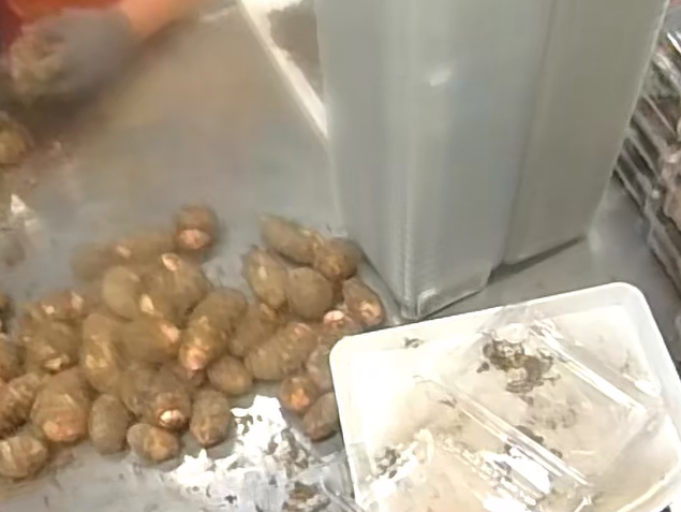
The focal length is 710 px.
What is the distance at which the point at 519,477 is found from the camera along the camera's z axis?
568 mm

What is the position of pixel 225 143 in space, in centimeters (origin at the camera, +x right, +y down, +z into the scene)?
(-15.7, -15.1, 110.0)

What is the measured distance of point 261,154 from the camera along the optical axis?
1075 mm

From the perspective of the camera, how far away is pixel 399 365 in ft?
2.15

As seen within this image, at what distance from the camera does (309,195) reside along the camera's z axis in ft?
3.26

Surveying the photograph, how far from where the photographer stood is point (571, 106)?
2.319 ft

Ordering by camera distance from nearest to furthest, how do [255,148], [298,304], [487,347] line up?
[487,347], [298,304], [255,148]

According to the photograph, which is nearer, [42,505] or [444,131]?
[444,131]

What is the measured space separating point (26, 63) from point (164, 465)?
552 mm

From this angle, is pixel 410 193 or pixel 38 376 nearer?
pixel 410 193

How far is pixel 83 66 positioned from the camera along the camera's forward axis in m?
1.08

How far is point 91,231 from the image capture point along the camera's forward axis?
1.00 meters

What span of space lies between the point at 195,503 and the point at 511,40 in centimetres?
52.4

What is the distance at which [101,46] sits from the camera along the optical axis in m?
1.09

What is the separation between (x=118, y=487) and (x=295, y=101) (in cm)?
61.6

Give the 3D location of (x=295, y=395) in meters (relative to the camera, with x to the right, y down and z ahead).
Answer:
(-0.045, 0.147, 0.740)

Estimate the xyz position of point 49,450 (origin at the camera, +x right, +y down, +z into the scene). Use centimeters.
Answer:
(-30.5, 21.0, 77.2)

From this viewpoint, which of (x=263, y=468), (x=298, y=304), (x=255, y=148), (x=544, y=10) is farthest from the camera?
(x=255, y=148)

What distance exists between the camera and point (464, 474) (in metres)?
0.58

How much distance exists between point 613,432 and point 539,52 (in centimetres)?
33.1

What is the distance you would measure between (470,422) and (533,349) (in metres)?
0.10

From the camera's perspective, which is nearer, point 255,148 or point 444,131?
point 444,131

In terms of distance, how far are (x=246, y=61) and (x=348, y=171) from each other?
1.571 ft
